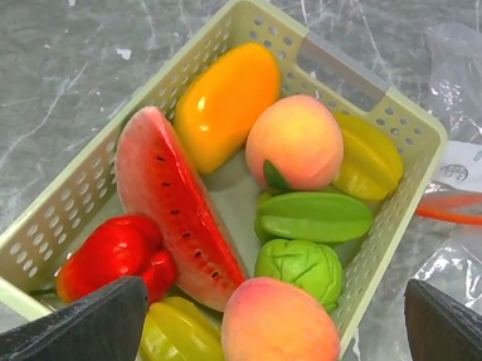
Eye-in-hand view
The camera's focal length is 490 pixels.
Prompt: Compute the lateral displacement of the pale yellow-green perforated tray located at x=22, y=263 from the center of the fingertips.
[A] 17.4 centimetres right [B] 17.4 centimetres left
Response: B

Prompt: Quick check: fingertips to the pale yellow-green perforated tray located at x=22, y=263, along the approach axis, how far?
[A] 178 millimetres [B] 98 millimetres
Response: B

